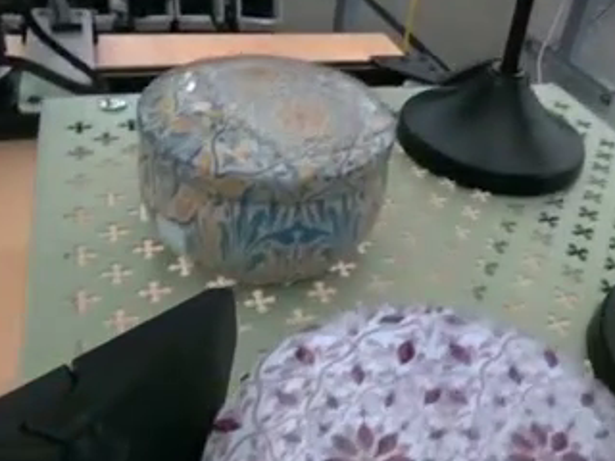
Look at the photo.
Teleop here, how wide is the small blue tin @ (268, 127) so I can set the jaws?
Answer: Approx. 0.054 m.
